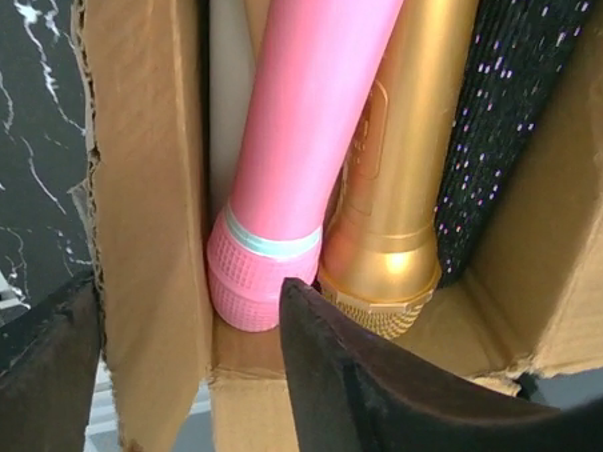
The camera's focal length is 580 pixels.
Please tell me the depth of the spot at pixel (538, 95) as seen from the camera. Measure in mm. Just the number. 207
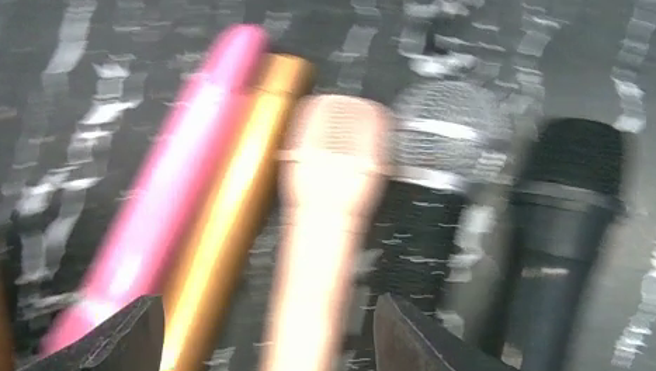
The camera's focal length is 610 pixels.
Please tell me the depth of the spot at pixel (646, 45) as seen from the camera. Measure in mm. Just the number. 298
